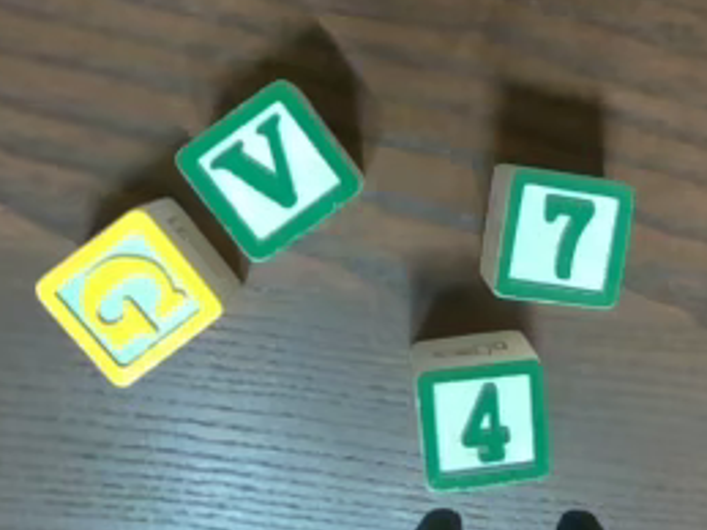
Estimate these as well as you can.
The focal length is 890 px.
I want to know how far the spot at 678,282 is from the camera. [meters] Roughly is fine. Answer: 0.23 meters.
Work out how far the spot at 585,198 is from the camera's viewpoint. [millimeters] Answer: I'd say 199 millimeters.
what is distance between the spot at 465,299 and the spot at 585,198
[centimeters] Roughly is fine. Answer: About 5 centimeters apart.
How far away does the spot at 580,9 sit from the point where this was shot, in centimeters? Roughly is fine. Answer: Somewhere near 22 centimeters.
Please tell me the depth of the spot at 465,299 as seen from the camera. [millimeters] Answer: Somewhere near 234 millimeters.
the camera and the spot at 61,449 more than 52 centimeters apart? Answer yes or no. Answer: no
